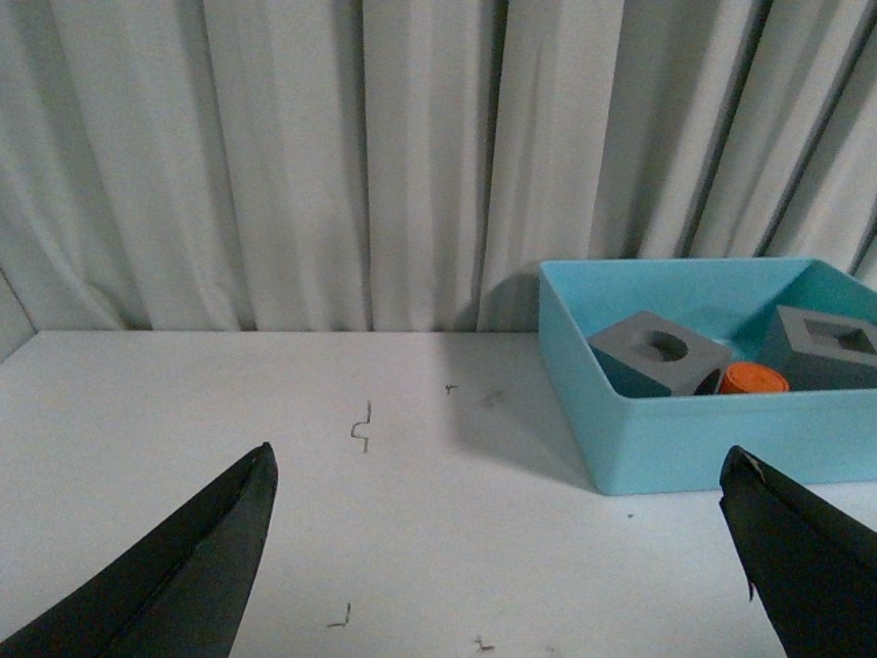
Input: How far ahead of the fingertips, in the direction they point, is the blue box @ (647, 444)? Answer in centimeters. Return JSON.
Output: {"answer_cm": 22.8}
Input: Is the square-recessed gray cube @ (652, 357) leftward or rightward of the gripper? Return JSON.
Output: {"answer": "right"}
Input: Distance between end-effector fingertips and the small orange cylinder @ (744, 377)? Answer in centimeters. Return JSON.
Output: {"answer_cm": 41.9}
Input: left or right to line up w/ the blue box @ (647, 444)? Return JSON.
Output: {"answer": "right"}
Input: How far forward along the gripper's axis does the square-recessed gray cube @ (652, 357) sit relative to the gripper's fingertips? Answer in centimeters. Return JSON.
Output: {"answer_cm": 31.7}
